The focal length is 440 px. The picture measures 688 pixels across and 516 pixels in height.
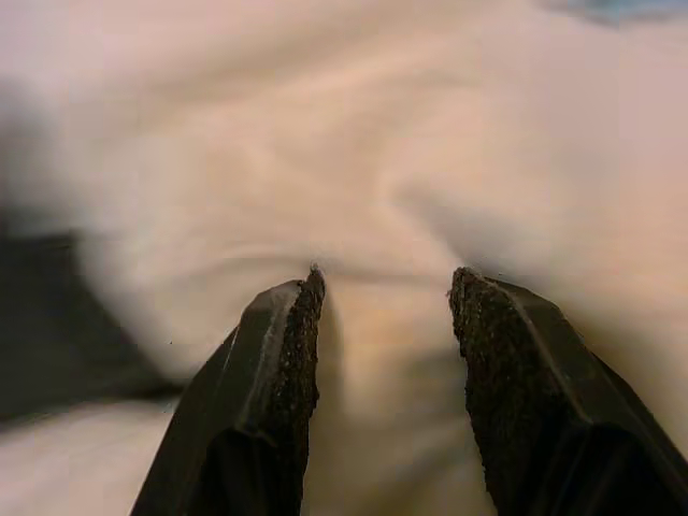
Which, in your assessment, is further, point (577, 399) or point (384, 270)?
point (384, 270)

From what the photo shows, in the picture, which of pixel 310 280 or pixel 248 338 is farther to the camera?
pixel 310 280

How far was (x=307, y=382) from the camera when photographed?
0.082 m

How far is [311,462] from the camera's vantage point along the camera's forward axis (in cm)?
9.1

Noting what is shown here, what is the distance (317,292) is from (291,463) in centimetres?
3.6

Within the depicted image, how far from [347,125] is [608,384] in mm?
83

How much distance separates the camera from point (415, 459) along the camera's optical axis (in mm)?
90

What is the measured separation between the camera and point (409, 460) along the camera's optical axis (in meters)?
0.090

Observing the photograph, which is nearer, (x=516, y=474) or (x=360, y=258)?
(x=516, y=474)

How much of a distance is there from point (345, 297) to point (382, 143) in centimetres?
4.0

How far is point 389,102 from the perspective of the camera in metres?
0.115

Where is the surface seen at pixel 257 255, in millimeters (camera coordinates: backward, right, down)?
(-105, -21, 0)

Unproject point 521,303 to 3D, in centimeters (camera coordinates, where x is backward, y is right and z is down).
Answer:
(-7.6, 3.1, 0.8)

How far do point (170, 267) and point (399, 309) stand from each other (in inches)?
2.27

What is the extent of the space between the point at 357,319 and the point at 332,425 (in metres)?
0.024

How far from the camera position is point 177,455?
6.1 cm

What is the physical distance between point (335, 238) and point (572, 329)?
0.055 metres

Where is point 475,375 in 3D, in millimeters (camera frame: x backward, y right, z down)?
(-86, 26, 24)

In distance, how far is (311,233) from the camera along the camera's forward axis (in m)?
0.106

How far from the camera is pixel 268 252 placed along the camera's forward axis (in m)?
0.105

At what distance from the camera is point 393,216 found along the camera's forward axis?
0.105 m
